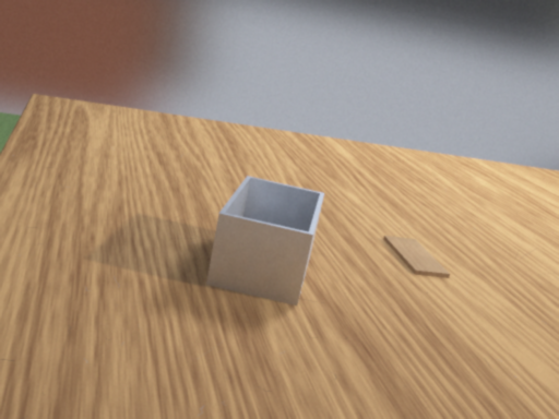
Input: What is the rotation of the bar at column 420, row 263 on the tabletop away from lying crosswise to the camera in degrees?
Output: 79°
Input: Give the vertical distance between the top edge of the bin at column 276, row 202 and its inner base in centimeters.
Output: 4.8cm
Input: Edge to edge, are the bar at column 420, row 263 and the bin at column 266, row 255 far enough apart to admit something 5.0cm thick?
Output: yep
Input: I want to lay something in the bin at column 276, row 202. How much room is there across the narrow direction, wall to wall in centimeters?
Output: 5.6cm
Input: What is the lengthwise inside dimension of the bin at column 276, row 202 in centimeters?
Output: 9.9cm
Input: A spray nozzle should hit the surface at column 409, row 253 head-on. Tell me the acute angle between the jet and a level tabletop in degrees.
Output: 89°
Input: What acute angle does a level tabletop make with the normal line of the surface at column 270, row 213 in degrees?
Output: 0°
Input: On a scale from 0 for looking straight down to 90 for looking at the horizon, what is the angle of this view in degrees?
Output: 73°
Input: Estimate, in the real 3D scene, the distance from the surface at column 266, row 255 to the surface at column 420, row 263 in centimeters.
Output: 17.5cm
